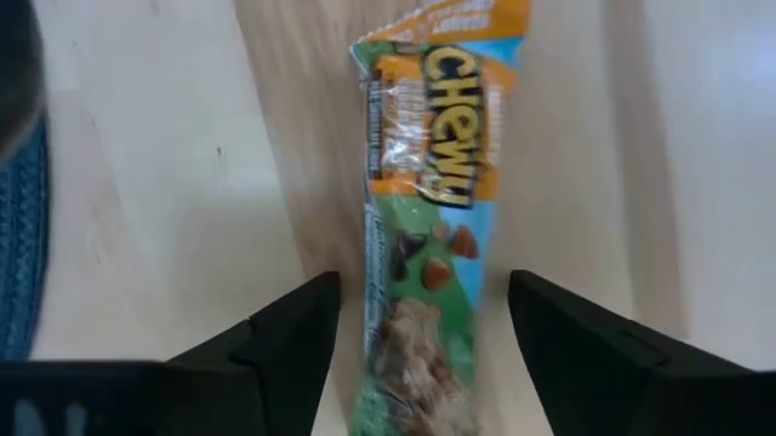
Q1. how much do we shift the wrist sideways to center the fingers on the green-and-orange chewy bar at x=423, y=230
I need it in m.
A1. left 0.003m

Q2. depth of the green-and-orange chewy bar at x=423, y=230
A. 0.167m B. 0.088m
A2. B

